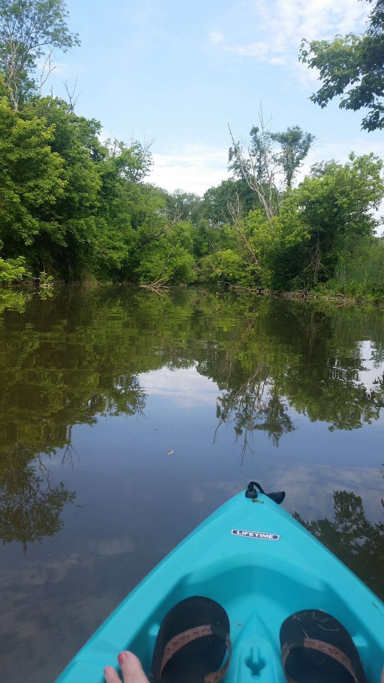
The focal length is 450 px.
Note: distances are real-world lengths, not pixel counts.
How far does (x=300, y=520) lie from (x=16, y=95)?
86.1 feet

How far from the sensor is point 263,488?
10.2 ft

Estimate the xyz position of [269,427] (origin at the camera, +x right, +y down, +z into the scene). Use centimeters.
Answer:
(75, 84, 435)

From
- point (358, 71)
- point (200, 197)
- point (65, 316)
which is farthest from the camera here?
point (200, 197)

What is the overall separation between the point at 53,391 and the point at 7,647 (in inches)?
133

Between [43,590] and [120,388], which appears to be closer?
[43,590]

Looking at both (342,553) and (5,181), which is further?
(5,181)

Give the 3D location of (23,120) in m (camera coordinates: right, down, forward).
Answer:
(-7.04, -9.23, 18.59)

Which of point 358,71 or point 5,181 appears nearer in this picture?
point 358,71

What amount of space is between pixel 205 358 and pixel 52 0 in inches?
1117

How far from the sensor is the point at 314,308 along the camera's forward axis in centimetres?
1830

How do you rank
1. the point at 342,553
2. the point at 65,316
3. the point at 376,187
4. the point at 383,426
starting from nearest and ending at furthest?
the point at 342,553, the point at 383,426, the point at 65,316, the point at 376,187

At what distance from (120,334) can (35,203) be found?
1269 cm

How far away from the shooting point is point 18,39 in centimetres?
2539

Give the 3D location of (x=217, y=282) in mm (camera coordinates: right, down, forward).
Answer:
(2281, -5222, 39406)

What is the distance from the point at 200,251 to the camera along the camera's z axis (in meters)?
49.2

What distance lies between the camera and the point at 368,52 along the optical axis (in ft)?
17.6

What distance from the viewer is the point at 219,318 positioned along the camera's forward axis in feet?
42.6

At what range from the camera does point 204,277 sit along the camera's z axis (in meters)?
41.1

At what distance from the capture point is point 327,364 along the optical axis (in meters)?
7.15

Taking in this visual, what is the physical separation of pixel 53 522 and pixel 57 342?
515 cm

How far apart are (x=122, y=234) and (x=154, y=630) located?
28.8 meters

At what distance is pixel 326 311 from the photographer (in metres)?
17.0
